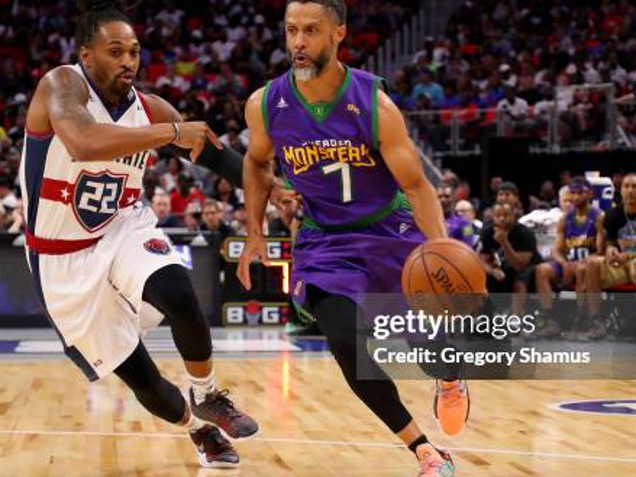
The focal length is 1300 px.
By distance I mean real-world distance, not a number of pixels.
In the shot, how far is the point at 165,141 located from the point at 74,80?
2.03 ft

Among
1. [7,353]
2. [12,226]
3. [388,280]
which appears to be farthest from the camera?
[12,226]

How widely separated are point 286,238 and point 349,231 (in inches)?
272

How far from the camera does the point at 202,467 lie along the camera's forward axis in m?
6.01

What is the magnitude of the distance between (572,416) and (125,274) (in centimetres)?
331

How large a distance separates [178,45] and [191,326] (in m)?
18.0

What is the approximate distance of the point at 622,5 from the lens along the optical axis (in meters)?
22.4

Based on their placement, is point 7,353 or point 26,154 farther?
point 7,353

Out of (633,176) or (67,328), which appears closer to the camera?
(67,328)

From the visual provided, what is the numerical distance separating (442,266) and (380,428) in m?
2.43

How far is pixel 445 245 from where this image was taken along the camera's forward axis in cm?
516

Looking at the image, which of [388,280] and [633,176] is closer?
[388,280]

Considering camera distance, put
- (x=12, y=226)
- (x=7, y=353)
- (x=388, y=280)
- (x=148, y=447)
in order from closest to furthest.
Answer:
(x=388, y=280) < (x=148, y=447) < (x=7, y=353) < (x=12, y=226)

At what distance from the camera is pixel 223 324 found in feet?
45.3

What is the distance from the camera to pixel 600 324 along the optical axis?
1232cm

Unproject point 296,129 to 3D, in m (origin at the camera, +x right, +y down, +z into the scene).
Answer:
(-0.09, -0.46, 5.49)

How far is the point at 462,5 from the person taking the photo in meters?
23.9

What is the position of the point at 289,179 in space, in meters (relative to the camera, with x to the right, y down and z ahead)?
(-0.12, -0.26, 5.62)

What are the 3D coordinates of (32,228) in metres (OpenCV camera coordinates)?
(-1.26, -0.04, 5.70)

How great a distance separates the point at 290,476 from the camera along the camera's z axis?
19.0ft

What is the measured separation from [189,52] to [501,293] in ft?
37.6

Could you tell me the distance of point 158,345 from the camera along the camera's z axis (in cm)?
1272

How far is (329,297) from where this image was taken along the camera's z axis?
538cm
